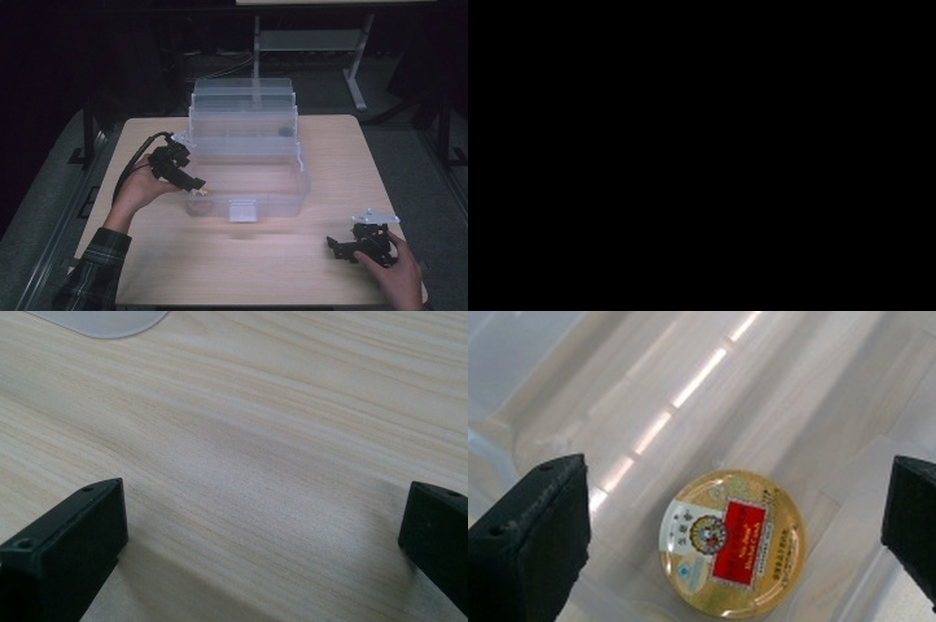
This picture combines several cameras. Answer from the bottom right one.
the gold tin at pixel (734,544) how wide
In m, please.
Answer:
0.069 metres
